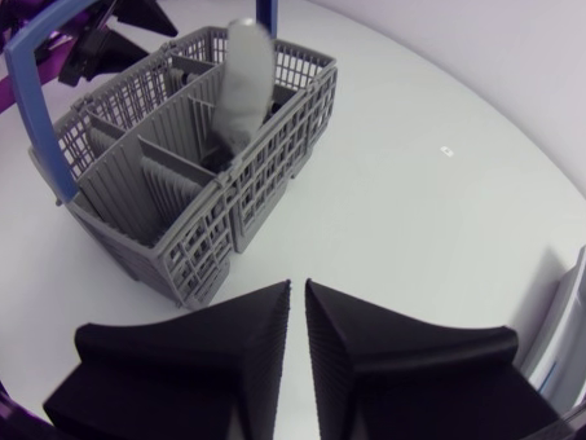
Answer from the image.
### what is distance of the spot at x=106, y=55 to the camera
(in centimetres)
19.3 centimetres

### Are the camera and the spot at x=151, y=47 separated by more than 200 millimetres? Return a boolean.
true

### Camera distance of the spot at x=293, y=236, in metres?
0.267 metres

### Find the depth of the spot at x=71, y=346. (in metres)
0.184 metres

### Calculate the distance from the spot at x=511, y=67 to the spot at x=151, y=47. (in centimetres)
71.0 centimetres

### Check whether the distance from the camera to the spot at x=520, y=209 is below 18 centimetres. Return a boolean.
false

